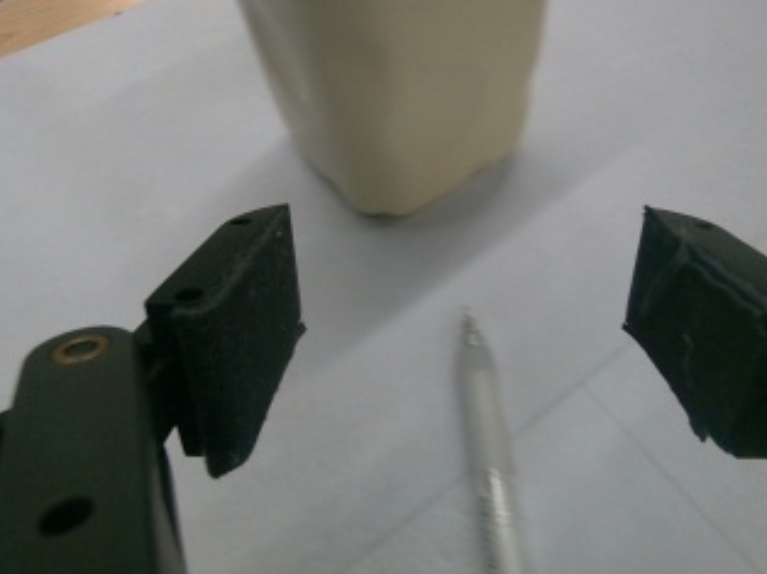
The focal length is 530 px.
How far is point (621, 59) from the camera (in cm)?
24.5
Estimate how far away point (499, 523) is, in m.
0.150
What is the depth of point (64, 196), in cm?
22.0
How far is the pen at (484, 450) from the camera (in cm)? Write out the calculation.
Actual size ≈ 1.3 cm
Endpoints: (468, 453), (509, 447)
Apparent size = √((509 - 468)² + (453 - 447)²) = 41 px
Depth = focal length × actual size / apparent size = 530 × 1.3 / 41 = 16.8 cm
